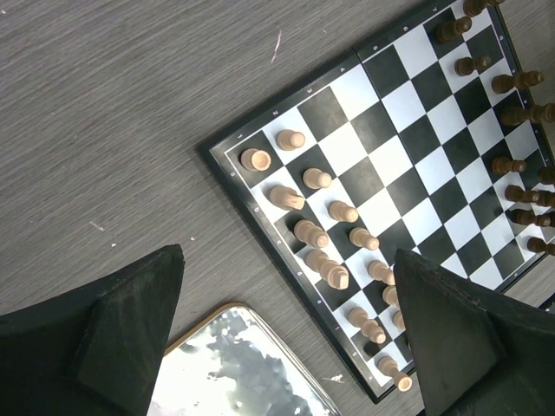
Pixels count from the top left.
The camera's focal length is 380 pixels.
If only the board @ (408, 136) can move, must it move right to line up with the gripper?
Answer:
No
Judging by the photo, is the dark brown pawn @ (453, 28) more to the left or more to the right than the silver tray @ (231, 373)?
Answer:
Right
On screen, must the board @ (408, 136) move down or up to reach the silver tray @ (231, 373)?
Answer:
Down
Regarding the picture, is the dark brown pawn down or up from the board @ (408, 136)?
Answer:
Up
